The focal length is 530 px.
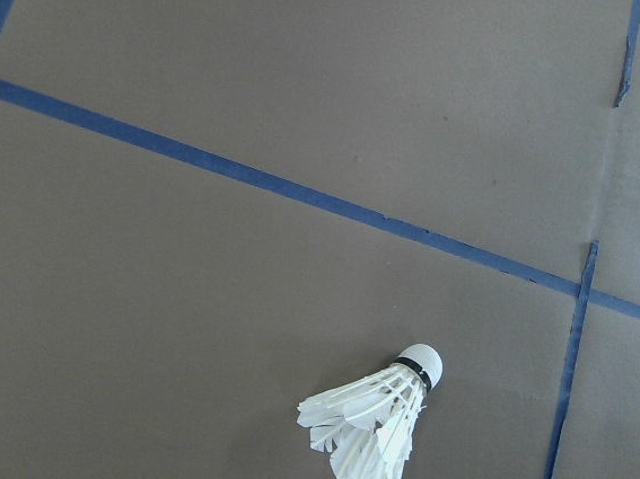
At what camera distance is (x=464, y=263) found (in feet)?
1.173

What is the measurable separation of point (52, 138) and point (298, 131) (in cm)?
13.4

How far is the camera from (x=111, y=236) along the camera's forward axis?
28.2cm

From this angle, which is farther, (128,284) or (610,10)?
(610,10)

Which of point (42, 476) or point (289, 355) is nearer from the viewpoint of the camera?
point (42, 476)

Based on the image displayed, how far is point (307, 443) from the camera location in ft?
1.017

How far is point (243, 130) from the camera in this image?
31.1 centimetres

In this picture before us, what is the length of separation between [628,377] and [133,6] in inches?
16.58

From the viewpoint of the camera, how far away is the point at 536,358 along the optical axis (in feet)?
1.214

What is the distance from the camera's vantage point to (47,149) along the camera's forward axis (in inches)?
10.85

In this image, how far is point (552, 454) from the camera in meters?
0.368

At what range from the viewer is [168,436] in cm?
28.5

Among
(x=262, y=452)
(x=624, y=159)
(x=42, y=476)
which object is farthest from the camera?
(x=624, y=159)

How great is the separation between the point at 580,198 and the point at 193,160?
0.929 ft

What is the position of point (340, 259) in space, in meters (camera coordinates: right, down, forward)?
(0.013, 0.013, 0.327)

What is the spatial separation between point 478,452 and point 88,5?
1.172ft

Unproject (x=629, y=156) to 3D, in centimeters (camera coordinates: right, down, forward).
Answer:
(24.4, -6.6, 41.5)

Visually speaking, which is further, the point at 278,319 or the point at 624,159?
the point at 624,159

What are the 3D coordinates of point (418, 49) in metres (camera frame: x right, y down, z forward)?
(0.066, -0.129, 0.358)

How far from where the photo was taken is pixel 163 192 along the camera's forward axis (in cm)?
29.3

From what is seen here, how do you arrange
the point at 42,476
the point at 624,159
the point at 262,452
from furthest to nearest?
the point at 624,159, the point at 262,452, the point at 42,476

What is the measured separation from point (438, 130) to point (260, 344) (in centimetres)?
18.4

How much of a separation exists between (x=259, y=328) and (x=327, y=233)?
7.1 cm
